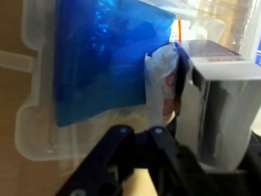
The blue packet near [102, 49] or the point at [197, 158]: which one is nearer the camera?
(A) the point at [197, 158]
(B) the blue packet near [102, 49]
A
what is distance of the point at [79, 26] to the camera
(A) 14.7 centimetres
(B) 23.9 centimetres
A
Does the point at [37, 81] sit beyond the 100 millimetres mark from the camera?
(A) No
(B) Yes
B
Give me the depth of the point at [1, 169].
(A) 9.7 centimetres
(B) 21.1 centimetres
B
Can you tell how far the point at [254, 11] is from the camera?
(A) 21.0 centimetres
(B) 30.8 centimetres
A
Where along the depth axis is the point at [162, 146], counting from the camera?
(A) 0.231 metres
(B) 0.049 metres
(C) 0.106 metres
C
